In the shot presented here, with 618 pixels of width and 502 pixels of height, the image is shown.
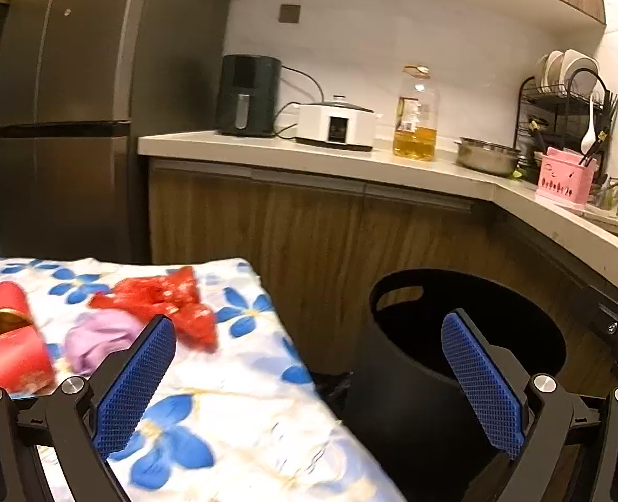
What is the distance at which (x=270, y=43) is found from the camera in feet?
3.88

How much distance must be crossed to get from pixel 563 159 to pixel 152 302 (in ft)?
3.11

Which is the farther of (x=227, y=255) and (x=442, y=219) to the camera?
(x=227, y=255)

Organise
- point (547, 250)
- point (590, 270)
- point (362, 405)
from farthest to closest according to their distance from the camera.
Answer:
point (547, 250)
point (590, 270)
point (362, 405)

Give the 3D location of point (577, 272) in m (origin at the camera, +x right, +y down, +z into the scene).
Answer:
(0.450, 0.047, 0.416)

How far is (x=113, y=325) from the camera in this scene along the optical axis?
25.6 cm

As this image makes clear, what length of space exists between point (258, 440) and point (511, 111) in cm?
152.0

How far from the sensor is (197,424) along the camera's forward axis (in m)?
0.23

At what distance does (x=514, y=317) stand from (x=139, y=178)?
0.96m

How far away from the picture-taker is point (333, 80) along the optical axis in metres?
1.21

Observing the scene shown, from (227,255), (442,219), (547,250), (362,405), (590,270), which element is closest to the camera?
(362,405)

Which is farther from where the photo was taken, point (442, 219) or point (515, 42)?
point (515, 42)

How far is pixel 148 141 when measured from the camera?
81.3 cm

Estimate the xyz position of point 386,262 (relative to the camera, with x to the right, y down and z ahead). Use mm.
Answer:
(210, 33, 880)

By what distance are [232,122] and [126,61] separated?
44.9 centimetres

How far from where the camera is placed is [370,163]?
30.53 inches

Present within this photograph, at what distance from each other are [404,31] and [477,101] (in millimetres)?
433

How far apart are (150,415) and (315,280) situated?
717 mm

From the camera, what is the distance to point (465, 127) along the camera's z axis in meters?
1.22

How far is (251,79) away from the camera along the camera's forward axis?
1.05 m

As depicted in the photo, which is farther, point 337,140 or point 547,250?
point 337,140

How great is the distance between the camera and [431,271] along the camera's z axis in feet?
1.32

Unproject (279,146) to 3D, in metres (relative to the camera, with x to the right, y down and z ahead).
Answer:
(-0.079, -0.279, 0.850)
